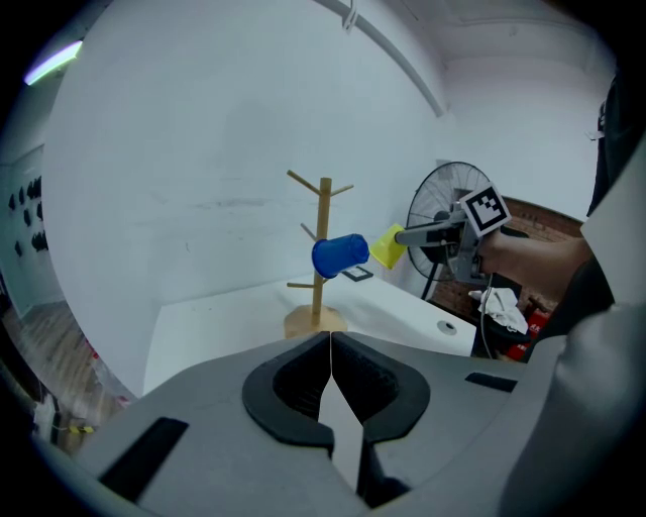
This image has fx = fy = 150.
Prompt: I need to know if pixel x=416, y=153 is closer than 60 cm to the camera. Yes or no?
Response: No.

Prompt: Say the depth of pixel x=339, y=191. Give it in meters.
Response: Somewhere near 0.284 m.

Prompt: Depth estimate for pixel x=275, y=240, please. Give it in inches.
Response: Around 20.2 in.

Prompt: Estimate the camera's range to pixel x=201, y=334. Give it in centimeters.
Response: 28.2 cm from the camera.

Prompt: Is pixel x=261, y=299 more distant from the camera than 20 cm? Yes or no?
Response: Yes.

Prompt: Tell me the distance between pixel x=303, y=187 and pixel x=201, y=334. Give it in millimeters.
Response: Somewhere around 541 mm.

